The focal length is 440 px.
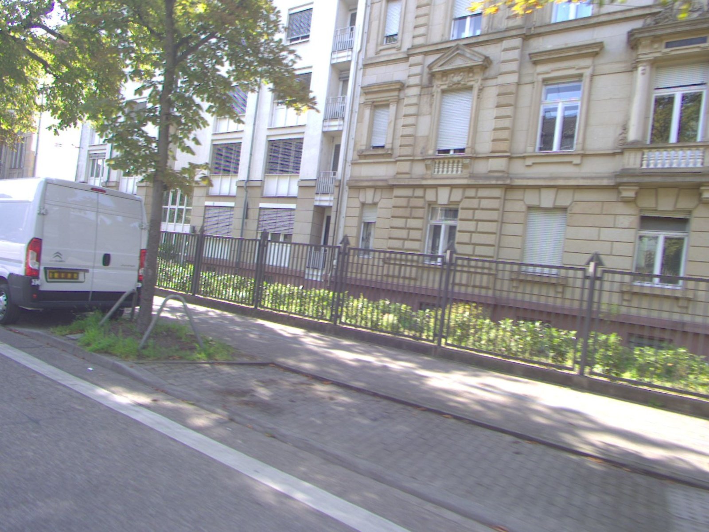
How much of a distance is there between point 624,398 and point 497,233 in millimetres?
7741

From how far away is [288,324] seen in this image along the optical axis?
10560 mm

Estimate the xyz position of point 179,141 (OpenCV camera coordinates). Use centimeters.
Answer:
(-280, -190, 705)

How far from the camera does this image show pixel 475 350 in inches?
385

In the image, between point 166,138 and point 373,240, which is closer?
point 166,138

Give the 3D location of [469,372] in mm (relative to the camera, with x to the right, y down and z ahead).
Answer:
(1995, 1768, 7529)

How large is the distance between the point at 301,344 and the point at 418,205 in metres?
8.51

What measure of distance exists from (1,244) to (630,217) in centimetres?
1450

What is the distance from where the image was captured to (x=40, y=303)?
23.6 ft

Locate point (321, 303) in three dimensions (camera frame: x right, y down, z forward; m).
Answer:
(-0.82, 0.89, 10.88)

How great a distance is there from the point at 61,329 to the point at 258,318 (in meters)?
4.50

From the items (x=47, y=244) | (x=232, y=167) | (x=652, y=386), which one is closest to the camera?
(x=652, y=386)

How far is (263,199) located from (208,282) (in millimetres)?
7768

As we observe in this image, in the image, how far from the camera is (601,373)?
28.4ft

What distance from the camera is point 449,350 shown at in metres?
8.36

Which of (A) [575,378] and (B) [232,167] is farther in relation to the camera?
(B) [232,167]

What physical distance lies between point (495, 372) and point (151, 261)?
6.11 metres

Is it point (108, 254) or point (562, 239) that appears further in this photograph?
point (562, 239)

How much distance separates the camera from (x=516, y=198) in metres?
13.8

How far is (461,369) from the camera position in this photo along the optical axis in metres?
7.64

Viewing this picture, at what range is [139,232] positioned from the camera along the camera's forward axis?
8.51m

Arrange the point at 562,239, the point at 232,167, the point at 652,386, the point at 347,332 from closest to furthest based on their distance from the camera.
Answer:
the point at 652,386, the point at 347,332, the point at 562,239, the point at 232,167

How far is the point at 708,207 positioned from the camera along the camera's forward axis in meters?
11.2
